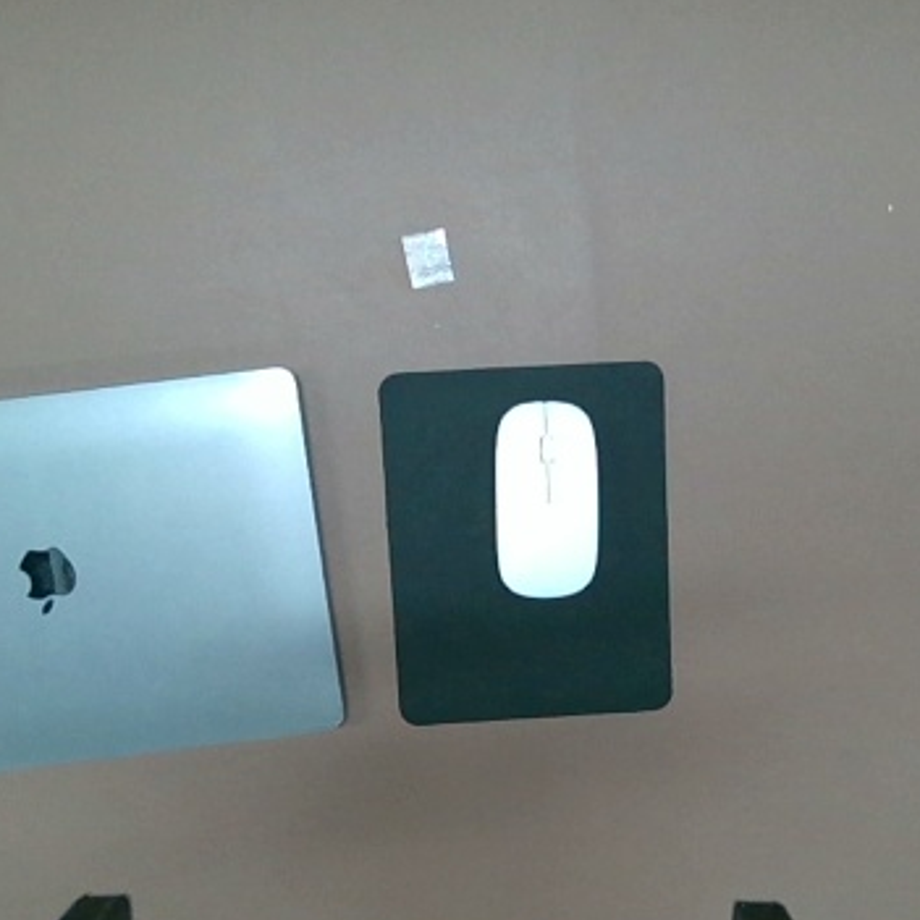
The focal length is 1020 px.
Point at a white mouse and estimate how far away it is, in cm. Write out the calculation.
Position in the image: (546, 439)
Opposite edges: (546, 402), (546, 598)
Size in pixels = 598 - 402 = 196 px
Physical size ≈ 11.4 cm
Distance = focal length · physical size / size in pixels = 1020 · 11.4 / 196 = 59.3 cm
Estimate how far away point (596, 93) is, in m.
0.560
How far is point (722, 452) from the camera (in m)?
0.592
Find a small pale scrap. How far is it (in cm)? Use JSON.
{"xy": [423, 247], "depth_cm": 56.7}
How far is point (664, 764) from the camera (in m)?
0.617
